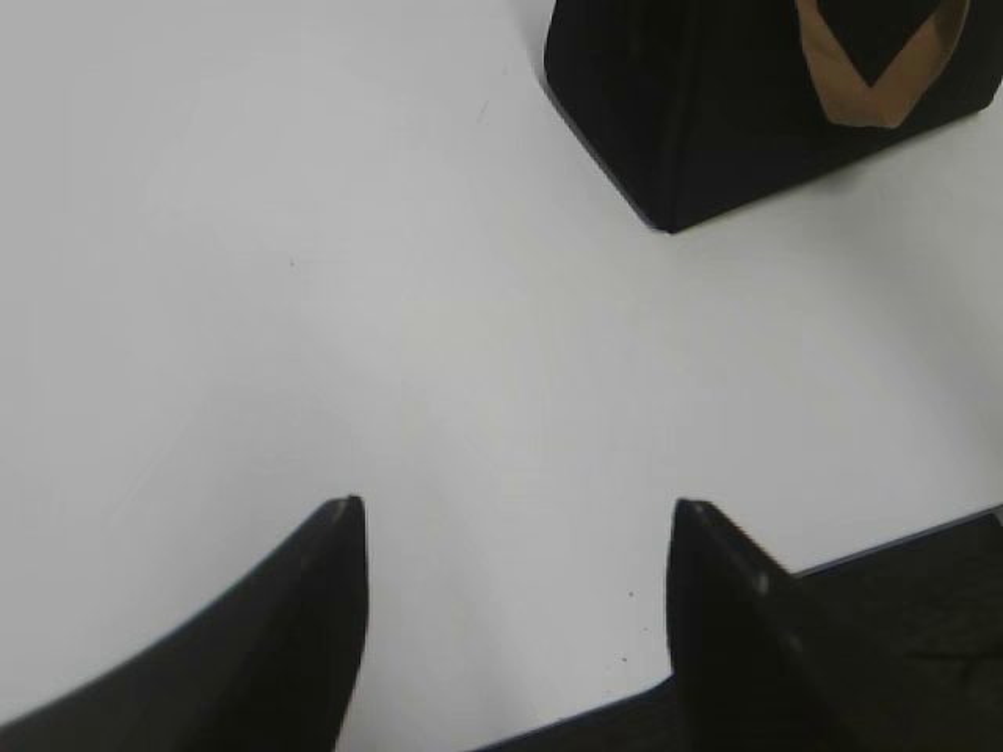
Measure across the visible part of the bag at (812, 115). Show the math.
Physical span ≈ 23.1 cm
Endpoints: (568, 115), (961, 115)
Span in pixels = 961 - 568 = 393 px
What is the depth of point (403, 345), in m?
0.39
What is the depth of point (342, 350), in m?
0.39
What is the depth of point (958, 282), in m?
0.41
